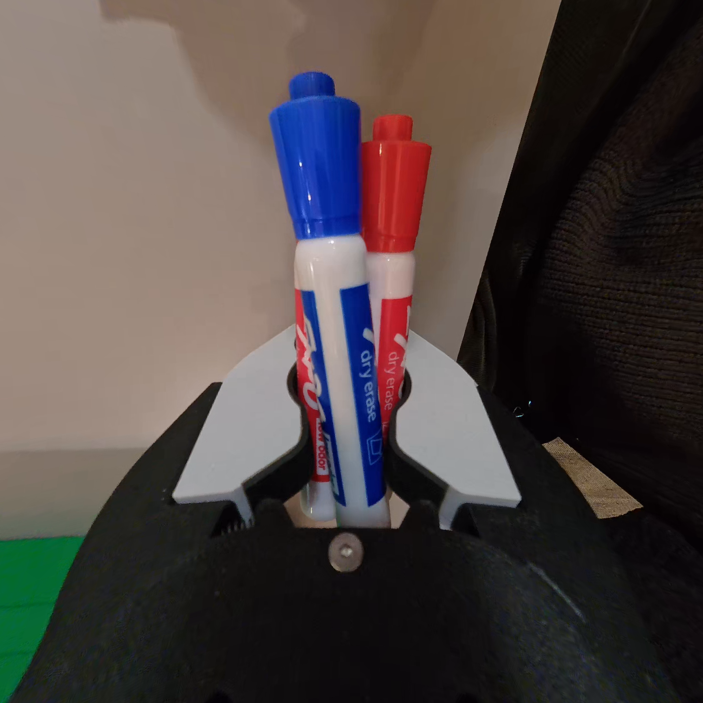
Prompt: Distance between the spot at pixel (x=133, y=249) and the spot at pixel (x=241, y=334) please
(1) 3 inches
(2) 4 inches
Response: 1

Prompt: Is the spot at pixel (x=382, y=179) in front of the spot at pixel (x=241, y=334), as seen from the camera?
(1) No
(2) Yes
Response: 2

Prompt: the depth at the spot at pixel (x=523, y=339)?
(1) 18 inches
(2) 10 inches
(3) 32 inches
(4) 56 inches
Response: 2

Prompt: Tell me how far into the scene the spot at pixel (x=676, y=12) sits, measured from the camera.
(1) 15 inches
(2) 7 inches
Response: 2

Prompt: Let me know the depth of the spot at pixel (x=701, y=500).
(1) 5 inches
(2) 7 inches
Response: 2

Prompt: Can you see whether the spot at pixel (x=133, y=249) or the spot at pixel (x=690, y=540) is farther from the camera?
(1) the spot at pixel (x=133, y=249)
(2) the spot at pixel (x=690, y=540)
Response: 2

